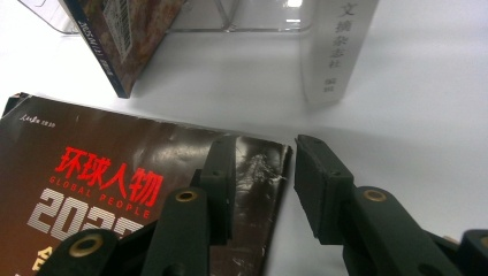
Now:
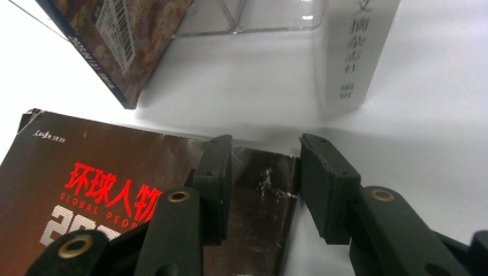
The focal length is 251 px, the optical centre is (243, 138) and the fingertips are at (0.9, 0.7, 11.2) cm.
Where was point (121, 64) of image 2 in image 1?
[120, 53]
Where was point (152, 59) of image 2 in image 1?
[146, 51]
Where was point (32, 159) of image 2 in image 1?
[18, 144]
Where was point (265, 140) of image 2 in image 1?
[256, 129]
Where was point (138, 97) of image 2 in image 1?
[132, 86]
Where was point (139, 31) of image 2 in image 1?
[137, 23]
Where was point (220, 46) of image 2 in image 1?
[212, 43]
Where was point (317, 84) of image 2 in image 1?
[302, 80]
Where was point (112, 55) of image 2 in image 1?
[114, 43]
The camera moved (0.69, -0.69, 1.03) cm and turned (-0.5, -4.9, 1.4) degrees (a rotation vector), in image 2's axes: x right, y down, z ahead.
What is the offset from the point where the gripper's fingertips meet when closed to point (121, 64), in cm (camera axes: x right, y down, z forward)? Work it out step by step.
Same point in image 1: (120, 53)
Lens distortion: small
Without the rotation = (120, 53) rotated by (0.5, 4.9, -1.4) degrees = (143, 56)
Disparity in x = 143 - 121 = 22 px
Pixels from centre = 143 - 243 = -100 px
Depth = (focal length × move right - pixels from centre × move ahead) / disparity = (251 × 0.69 - (-100) × 1.03) / 22 = (173.19 - (-103)) / 22 = 276.19 / 22 = 12.6 cm
Right of the camera = (x - centre x) × depth / focal length = (121 - 243) × 12.6 / 251 = -6.1 cm
Down from the camera = (y - centre y) × depth / focal length = (64 - 138) × 12.6 / 251 = -3.7 cm
From the fingertips = (right, down, depth) - fingertips = (-6.1, -3.7, 12.6) - (0.9, 0.7, 11.2) = (-7.0, -4.4, 1.4) cm
Between the fingers? no
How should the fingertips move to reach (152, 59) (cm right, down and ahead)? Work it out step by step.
Same point in image 1: (146, 51)
Lens distortion: small
Without the rotation = (146, 51) rotated by (0.5, 4.9, -1.4) degrees = (168, 53)
Disparity in x = 168 - 152 = 16 px
Pixels from centre = 168 - 243 = -75 px
Depth = (focal length × move right - pixels from centre × move ahead) / disparity = (251 × 0.69 - (-75) × 1.03) / 16 = (173.19 - (-77.25)) / 16 = 250.44 / 16 = 15.7 cm
Right of the camera = (x - centre x) × depth / focal length = (152 - 243) × 15.7 / 251 = -5.7 cm
Down from the camera = (y - centre y) × depth / focal length = (59 - 138) × 15.7 / 251 = -4.9 cm
From the fingertips = (right, down, depth) - fingertips = (-5.7, -4.9, 15.7) - (0.9, 0.7, 11.2) = (-6.6, -5.6, 4.5) cm
Between the fingers? no
